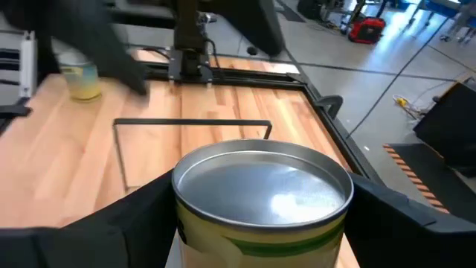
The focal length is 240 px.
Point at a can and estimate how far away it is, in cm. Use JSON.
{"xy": [262, 189], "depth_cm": 9.7}
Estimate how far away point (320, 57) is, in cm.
318.1
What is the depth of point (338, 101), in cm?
72.0
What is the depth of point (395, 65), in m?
3.477
